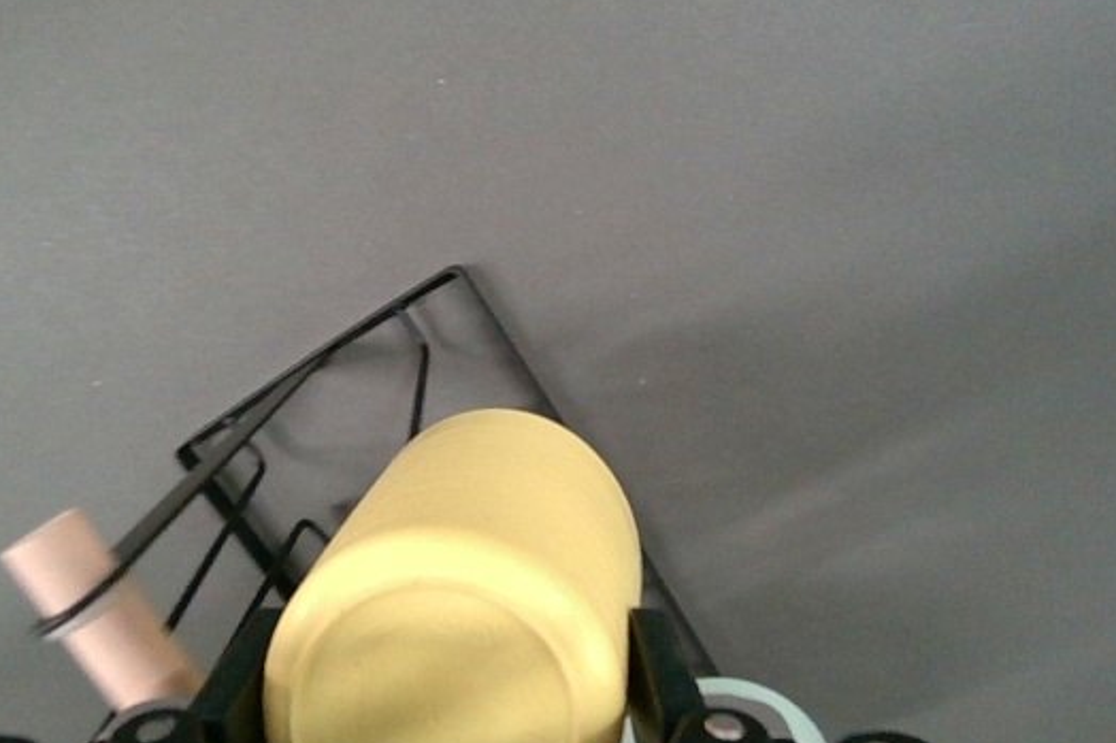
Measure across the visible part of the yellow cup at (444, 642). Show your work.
Physical size ≈ 5.5 cm
Opposite edges: (280, 620), (626, 667)
Size in the image = √((626 - 280)² + (667 - 620)²) = 349 px
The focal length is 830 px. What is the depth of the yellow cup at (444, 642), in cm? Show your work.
Depth = focal length · physical size / size in the image = 830 · 5.5 / 349 = 13.1 cm
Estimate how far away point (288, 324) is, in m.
0.306
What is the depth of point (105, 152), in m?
0.293
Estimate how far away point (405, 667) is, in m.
0.126
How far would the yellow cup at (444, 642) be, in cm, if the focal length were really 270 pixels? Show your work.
Depth = focal length · physical size / size in the image = 270 · 5.5 / 349 = 4.3 cm
